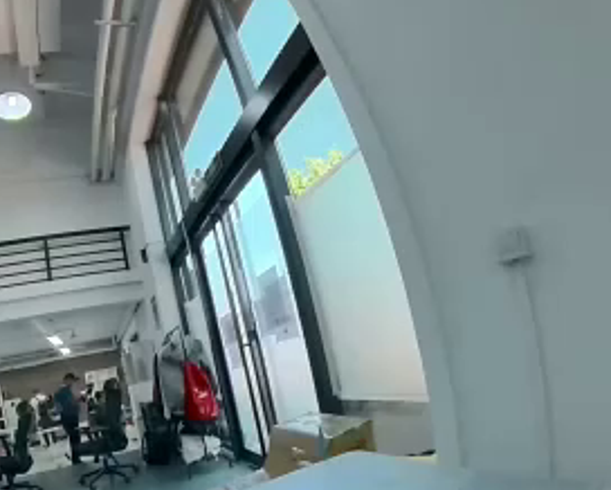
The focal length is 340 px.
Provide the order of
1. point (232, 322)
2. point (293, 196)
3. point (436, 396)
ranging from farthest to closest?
point (232, 322) → point (293, 196) → point (436, 396)

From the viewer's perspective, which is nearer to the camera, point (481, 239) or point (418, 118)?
point (481, 239)

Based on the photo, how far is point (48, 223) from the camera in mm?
3699

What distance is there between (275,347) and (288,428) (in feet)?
2.99

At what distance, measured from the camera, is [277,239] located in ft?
6.86

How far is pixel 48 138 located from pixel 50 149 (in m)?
0.19

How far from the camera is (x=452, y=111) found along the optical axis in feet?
2.58

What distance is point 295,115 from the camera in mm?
1877

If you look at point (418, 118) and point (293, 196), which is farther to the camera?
point (293, 196)

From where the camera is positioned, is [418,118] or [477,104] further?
[418,118]

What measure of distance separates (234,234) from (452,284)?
195.1 cm

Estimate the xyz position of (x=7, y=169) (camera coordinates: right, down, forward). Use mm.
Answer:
(-3872, -1302, 3581)

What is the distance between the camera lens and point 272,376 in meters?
2.36

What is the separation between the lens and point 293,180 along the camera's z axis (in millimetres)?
1964

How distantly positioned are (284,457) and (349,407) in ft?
1.84

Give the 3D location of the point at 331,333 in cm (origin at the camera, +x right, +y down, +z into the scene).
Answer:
(15.1, 47.3, 183.3)

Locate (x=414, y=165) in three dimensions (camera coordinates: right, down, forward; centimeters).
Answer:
(27.4, -20.3, 89.5)

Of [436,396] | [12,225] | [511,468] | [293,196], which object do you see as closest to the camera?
[511,468]

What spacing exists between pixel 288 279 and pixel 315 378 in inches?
23.68

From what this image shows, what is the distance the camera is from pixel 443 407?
842 mm

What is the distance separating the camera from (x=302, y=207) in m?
1.93

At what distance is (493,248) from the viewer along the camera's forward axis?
0.74m

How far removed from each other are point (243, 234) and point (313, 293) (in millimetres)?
796
